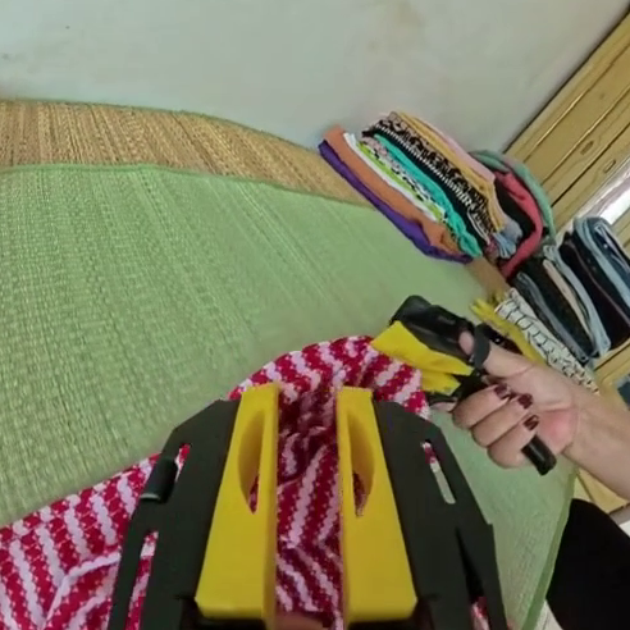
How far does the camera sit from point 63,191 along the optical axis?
15.49 inches

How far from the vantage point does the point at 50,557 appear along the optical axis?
0.141 metres

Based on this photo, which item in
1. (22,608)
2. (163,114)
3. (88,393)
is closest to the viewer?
(22,608)

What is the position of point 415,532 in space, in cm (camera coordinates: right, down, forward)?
(2.3, 4.6, 6.8)

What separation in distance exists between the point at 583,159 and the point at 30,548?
2.308 meters

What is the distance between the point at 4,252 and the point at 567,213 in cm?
215.6

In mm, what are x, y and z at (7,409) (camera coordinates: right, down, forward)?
(-222, 53, 196)

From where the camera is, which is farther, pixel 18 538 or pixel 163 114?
pixel 163 114

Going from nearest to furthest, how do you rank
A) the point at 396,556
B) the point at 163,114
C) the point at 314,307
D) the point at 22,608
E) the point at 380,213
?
the point at 396,556 → the point at 22,608 → the point at 314,307 → the point at 163,114 → the point at 380,213

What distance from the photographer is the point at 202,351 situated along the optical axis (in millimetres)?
336

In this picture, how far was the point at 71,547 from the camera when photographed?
0.499 ft

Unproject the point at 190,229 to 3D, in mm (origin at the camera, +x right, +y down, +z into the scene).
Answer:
(-162, -118, 466)

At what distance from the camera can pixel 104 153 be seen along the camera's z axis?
19.89 inches

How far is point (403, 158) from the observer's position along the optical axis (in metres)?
0.986

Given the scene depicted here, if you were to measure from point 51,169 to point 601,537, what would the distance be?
41.25 inches

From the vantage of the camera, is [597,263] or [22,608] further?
[597,263]

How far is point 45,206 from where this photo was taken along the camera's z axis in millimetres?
360

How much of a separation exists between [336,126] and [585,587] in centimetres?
130.9

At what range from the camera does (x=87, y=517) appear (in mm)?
171

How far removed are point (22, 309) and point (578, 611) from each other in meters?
0.858

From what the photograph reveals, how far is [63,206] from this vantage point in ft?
1.232

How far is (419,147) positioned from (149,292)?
87.4 centimetres

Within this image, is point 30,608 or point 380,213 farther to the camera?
point 380,213
